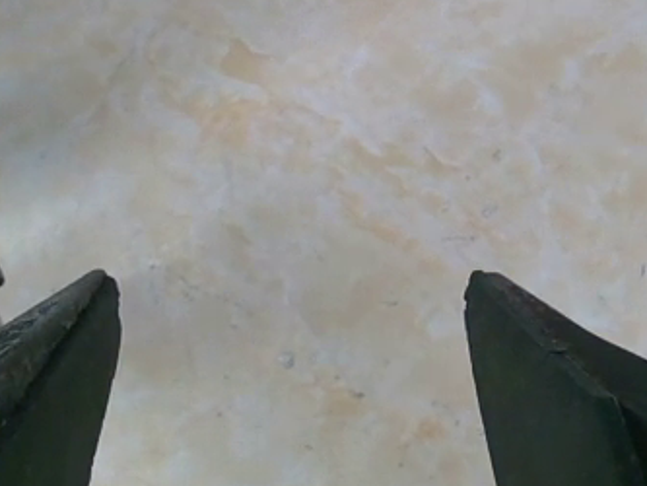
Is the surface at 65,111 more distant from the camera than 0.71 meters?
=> nope
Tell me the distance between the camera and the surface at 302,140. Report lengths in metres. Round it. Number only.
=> 0.47
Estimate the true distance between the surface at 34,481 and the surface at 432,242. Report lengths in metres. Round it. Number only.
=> 0.36
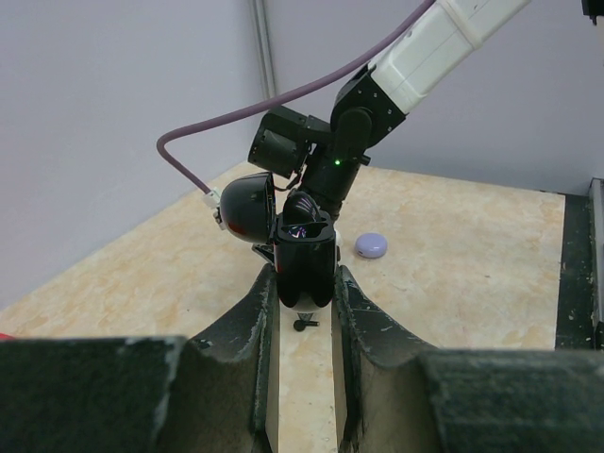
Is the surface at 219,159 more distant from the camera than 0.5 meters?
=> yep
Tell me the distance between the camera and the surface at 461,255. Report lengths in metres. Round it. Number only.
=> 0.55
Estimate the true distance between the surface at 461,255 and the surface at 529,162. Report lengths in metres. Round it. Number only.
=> 0.33
